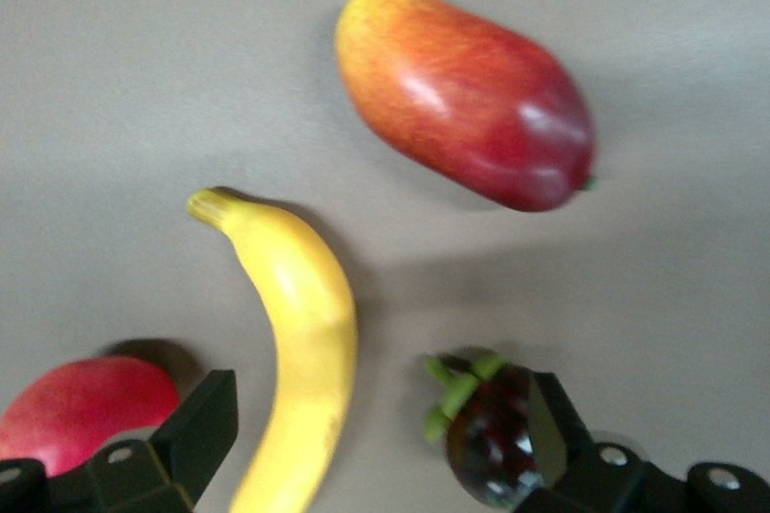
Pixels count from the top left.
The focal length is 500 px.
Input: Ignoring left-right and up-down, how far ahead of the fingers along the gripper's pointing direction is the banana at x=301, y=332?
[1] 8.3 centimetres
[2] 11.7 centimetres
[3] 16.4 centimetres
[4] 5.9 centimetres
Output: 4
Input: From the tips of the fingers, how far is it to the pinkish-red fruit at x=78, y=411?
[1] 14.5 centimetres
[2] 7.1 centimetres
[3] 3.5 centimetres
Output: 1
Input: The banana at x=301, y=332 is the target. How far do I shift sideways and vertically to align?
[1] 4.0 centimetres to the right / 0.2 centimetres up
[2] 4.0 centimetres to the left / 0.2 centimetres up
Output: 2
